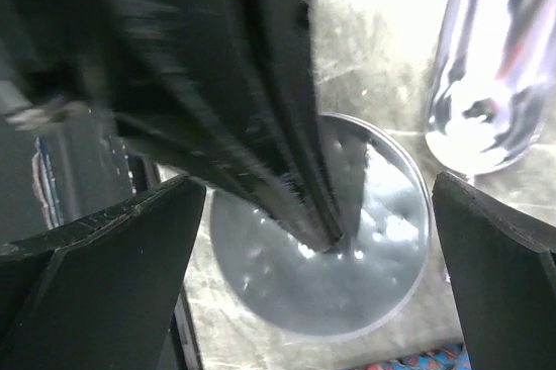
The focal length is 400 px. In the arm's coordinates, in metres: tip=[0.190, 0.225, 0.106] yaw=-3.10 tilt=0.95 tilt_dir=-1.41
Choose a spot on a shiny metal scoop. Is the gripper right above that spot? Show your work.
Shiny metal scoop: pixel (507, 17)
Going straight down, the gripper lands at: (316, 180)
Gap right in the picture ≈ 0.079 m
Gap up in the picture ≈ 0.072 m
Picture right, in the arm's axes = (cos(yaw), sin(yaw)) = (cos(-3.10), sin(-3.10)) = (-0.999, -0.042)
Picture up, in the arm's axes = (-sin(yaw), cos(yaw)) = (0.042, -0.999)
Move = gap right × picture right + gap up × picture up = 0.079 × (-0.999, -0.042) + 0.072 × (0.042, -0.999) = (-0.076, -0.075) m
New position = tip + move = (0.190, 0.225) + (-0.076, -0.075) = (0.114, 0.150) m
Distance to move = √((-0.076)² + (-0.075)²) = 0.107 m
Lined up (within 0.02 m)? 0.107 ≥ 0.02, so no
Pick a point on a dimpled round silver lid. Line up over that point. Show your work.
Dimpled round silver lid: pixel (335, 295)
Going straight down, the gripper lands at: (316, 180)
Gap right in the picture ≈ 0.007 m
Gap up in the picture ≈ -0.040 m
Picture right, in the arm's axes = (cos(yaw), sin(yaw)) = (cos(-3.10), sin(-3.10)) = (-0.999, -0.042)
Picture up, in the arm's axes = (-sin(yaw), cos(yaw)) = (0.042, -0.999)
Move = gap right × picture right + gap up × picture up = 0.007 × (-0.999, -0.042) + (-0.040) × (0.042, -0.999) = (-0.009, 0.040) m
New position = tip + move = (0.190, 0.225) + (-0.009, 0.040) = (0.181, 0.265) m
Distance to move = √((-0.009)² + 0.040²) = 0.041 m
Lined up before the move (within 0.02 m)? 0.041 ≥ 0.02, so no
